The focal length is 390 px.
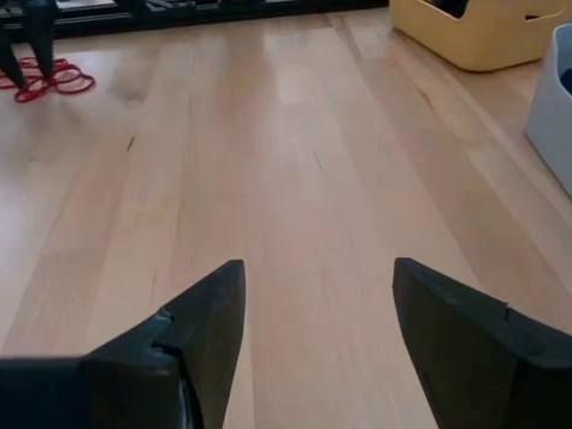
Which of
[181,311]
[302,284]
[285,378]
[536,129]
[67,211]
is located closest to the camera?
[181,311]

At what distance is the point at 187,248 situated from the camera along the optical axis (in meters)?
0.263

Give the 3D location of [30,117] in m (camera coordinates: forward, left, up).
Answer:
(0.399, 0.267, 0.101)

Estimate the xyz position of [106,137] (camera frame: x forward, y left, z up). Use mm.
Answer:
(364, 170, 73)

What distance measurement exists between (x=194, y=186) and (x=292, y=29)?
1.100 feet

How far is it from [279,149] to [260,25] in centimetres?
30.5

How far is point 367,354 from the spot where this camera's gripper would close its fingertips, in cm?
11.7

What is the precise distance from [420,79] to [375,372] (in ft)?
1.075

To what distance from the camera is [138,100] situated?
1.353 feet

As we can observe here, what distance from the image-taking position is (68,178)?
1.061ft

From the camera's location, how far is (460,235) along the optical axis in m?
0.261

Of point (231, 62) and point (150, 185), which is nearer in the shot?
point (150, 185)

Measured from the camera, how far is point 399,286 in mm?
101

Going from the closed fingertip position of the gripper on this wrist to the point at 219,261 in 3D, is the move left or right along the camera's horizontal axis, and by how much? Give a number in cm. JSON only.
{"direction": "left", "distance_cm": 5.2}

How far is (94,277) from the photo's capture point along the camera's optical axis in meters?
0.249

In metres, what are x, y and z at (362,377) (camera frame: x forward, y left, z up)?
(0.198, -0.039, -0.083)

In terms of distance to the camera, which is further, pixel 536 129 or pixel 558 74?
pixel 536 129

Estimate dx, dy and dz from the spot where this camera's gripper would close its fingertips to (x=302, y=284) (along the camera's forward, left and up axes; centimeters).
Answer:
(13.0, -0.1, -2.4)

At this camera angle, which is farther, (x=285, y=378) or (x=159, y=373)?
(x=285, y=378)

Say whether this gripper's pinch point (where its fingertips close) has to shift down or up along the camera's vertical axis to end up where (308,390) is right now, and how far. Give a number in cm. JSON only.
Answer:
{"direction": "down", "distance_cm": 6.9}

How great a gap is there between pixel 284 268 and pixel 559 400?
0.201m

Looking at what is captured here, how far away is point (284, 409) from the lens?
18.8 centimetres

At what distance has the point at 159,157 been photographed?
0.337 m

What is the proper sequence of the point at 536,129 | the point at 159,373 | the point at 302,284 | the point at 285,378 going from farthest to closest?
the point at 536,129
the point at 302,284
the point at 285,378
the point at 159,373

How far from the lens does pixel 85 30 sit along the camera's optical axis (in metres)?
0.549

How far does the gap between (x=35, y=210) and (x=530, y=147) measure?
15.90 inches

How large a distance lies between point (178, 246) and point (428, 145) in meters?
0.221
